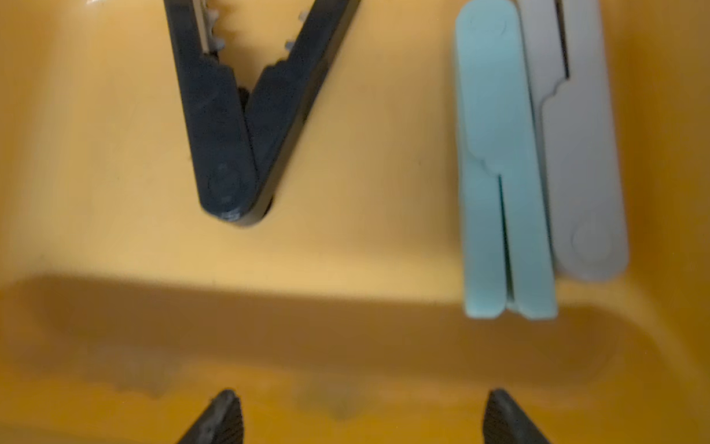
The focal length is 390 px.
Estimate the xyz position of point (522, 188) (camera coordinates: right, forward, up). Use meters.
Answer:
(0.074, 0.171, 0.015)

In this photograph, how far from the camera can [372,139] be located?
20.8 cm

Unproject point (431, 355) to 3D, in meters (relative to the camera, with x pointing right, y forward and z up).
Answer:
(0.037, 0.192, -0.059)

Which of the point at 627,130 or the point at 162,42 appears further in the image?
the point at 162,42

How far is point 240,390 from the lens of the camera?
0.196m

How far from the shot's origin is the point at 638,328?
0.565ft

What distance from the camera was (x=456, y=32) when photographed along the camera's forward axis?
183mm

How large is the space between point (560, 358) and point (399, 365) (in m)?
0.074

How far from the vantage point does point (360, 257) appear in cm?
20.2

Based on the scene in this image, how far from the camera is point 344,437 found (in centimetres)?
16.1

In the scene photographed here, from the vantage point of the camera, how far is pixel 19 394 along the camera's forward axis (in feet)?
0.612

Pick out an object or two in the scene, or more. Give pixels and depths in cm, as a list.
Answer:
- storage box (21, 25): 21.9 cm

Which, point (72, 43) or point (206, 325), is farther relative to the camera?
point (72, 43)

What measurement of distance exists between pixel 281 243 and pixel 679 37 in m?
0.196

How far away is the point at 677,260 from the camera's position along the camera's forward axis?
151 millimetres

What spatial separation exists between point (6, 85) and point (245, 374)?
0.653 ft

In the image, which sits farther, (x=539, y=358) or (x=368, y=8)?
(x=368, y=8)

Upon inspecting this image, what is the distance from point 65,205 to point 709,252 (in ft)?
1.026
